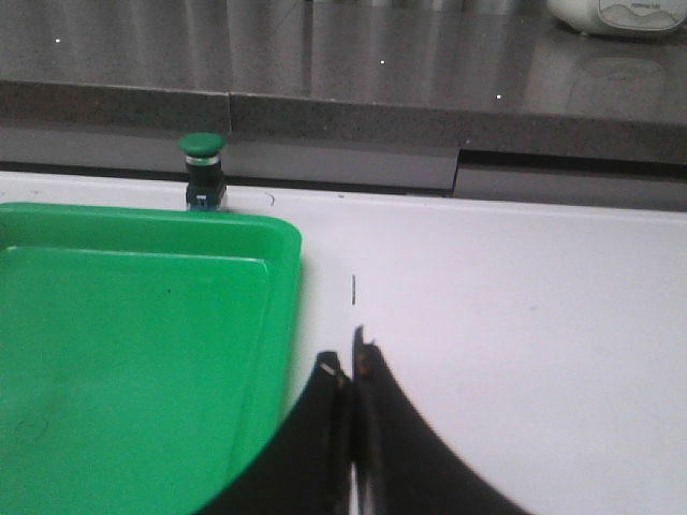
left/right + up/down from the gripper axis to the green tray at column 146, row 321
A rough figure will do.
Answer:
left: 5in, then down: 4in
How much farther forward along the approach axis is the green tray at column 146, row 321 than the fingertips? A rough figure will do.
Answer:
9in
